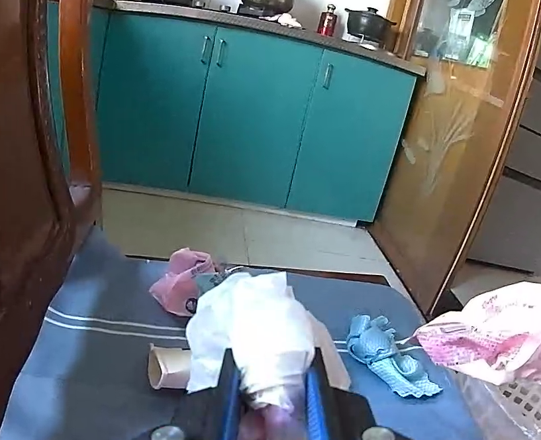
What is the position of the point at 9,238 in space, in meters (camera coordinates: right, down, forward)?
(-0.172, 0.008, 0.229)

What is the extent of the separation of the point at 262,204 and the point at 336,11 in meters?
1.053

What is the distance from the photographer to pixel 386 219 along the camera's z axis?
173.4 cm

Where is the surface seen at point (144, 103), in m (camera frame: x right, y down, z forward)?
(-0.480, -0.454, 1.474)

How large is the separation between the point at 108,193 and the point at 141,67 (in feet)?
1.720

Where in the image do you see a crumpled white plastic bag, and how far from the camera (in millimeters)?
(259, 336), 105 millimeters

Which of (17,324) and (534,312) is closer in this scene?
(534,312)

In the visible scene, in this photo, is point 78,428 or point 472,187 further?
point 472,187

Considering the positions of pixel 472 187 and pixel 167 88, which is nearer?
pixel 472 187

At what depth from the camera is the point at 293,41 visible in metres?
1.444

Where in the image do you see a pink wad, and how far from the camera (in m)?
(180,287), 0.362 m

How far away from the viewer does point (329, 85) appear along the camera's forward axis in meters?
1.534

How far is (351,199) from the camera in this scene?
176.0 cm

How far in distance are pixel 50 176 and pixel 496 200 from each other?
180.1 cm

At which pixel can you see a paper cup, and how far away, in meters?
[171,366], 0.259 meters

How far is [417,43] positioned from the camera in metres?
1.664

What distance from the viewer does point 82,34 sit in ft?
1.133

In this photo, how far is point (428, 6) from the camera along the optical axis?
159.0 cm

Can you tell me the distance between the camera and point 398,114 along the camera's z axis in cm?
161.6

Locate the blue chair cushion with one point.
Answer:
[101,363]

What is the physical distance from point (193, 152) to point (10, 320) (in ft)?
4.647
